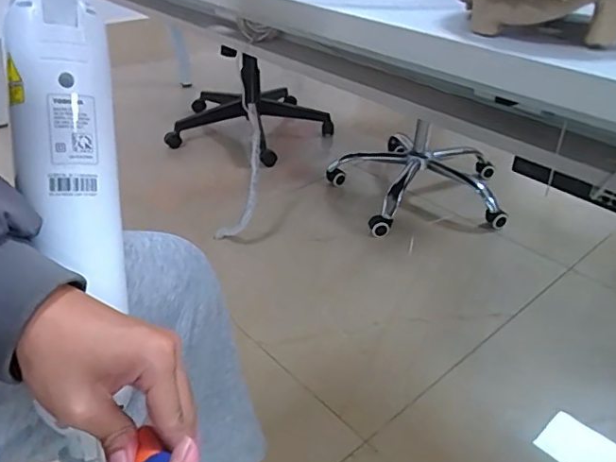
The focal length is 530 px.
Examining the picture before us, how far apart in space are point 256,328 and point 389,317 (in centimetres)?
31.7

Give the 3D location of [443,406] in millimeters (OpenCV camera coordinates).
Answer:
(266, 345, 1043)

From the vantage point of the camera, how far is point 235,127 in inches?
86.78

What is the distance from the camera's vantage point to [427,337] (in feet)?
3.949

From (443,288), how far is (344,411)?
1.524 feet

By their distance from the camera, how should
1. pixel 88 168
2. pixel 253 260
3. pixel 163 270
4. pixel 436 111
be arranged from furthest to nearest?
1. pixel 253 260
2. pixel 436 111
3. pixel 163 270
4. pixel 88 168

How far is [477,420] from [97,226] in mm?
864

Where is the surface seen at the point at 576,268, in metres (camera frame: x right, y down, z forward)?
(0.710, 0.100, 1.404)

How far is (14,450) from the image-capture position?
0.422 m

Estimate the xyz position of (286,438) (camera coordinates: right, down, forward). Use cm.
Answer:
(-3.8, 37.2, 95.3)

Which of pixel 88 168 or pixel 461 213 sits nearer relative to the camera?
pixel 88 168

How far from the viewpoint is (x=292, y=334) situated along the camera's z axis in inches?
46.67

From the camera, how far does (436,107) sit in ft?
2.929

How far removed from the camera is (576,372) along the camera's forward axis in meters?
1.115

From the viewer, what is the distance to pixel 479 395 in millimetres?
1066

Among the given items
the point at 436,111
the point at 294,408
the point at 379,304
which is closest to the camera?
the point at 436,111

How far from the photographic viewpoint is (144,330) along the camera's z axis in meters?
0.327

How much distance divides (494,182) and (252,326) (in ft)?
3.400

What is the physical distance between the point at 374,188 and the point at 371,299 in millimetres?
527

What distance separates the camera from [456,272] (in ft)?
4.561

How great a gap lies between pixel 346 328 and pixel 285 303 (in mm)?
162

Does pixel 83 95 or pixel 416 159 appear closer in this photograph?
pixel 83 95

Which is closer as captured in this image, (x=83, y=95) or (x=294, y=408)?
(x=83, y=95)
